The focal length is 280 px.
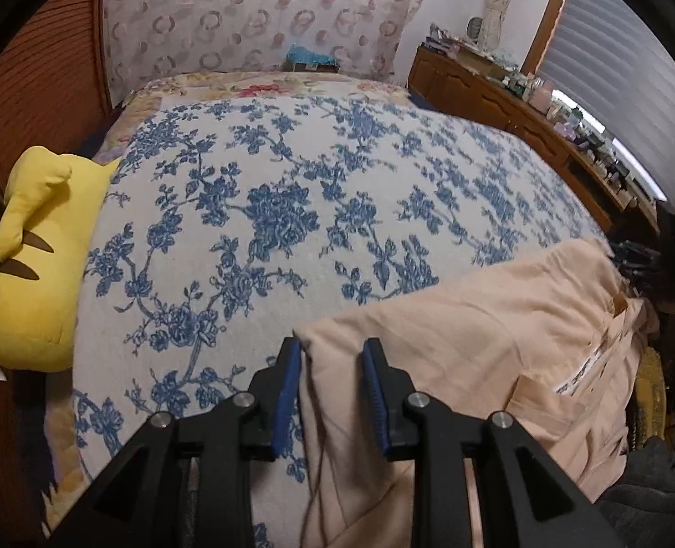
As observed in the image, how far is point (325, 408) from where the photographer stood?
111 millimetres

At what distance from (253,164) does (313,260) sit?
0.106 meters

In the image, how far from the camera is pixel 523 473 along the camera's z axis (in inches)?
1.89

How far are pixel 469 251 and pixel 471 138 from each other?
0.267 meters

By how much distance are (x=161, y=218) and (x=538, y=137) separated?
1.682 meters

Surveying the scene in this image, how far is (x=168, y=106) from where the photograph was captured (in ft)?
2.507

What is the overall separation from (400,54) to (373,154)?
229.2 centimetres

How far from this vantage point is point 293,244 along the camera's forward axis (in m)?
0.169

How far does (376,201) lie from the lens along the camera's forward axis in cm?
21.0

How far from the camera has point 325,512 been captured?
0.282ft

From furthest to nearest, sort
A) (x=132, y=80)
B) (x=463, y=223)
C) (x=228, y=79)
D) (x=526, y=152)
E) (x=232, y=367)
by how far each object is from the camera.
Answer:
(x=132, y=80)
(x=228, y=79)
(x=526, y=152)
(x=463, y=223)
(x=232, y=367)

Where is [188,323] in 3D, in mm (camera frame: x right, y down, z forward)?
(-76, 25, 127)

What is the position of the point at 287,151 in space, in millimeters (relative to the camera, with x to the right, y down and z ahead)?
(-44, -108, 227)

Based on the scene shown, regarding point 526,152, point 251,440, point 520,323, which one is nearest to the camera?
point 251,440

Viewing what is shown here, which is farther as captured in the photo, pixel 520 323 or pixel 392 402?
pixel 520 323

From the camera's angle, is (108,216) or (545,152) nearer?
(108,216)

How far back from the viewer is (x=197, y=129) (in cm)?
22.9

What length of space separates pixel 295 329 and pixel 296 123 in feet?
0.738

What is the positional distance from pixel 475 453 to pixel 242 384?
0.329 ft

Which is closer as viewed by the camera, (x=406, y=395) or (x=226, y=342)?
(x=406, y=395)

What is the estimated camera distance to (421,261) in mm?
184

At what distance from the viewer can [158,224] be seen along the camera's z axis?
156 millimetres

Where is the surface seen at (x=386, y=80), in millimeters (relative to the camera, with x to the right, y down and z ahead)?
(412, -1594, 1877)
